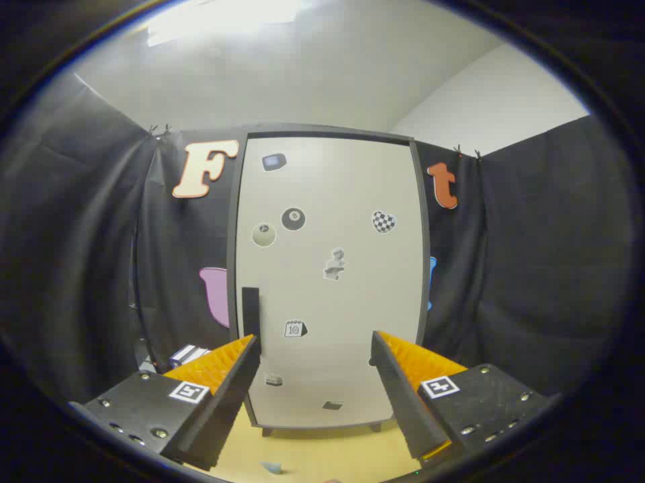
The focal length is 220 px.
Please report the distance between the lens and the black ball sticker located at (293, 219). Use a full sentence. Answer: The distance from the camera to the black ball sticker located at (293, 219) is 37.5 cm.
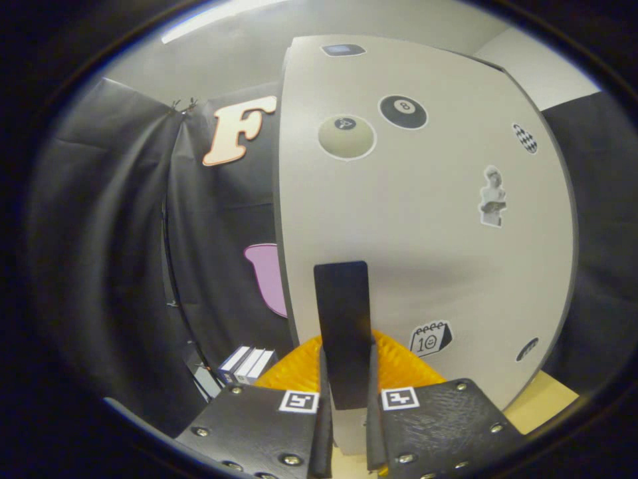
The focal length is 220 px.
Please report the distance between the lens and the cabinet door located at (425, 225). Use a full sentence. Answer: The distance from the camera to the cabinet door located at (425, 225) is 14.0 cm.
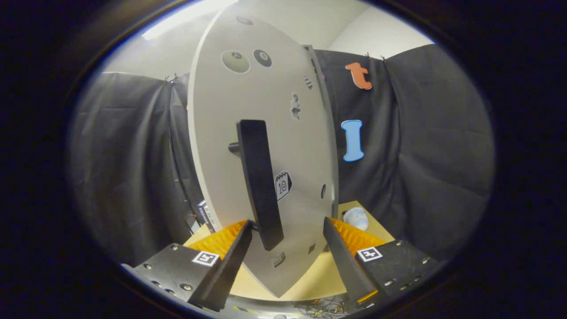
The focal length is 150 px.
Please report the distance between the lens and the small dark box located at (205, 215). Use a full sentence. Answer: The distance from the camera to the small dark box located at (205, 215) is 65.0 cm.
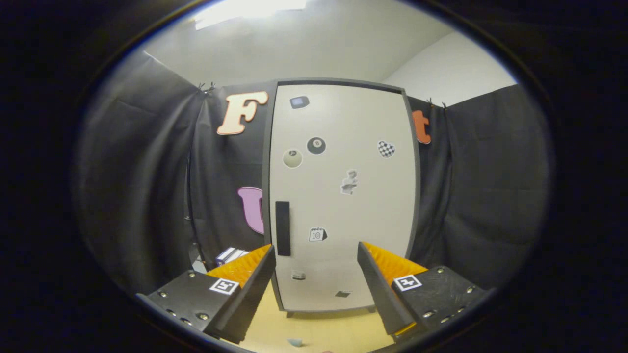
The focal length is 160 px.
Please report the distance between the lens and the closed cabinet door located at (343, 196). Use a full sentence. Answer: The distance from the camera to the closed cabinet door located at (343, 196) is 33.6 cm.
